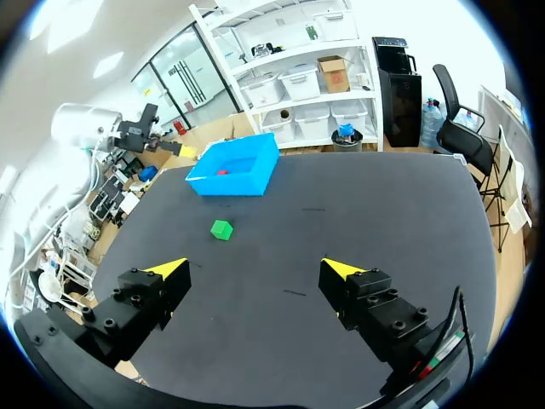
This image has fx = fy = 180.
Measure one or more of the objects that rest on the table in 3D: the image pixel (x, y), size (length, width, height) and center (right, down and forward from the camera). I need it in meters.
green cube: [220, 229]; [0.035, 0.033, 0.027]; [-0.102, 0.057, 0.363] m

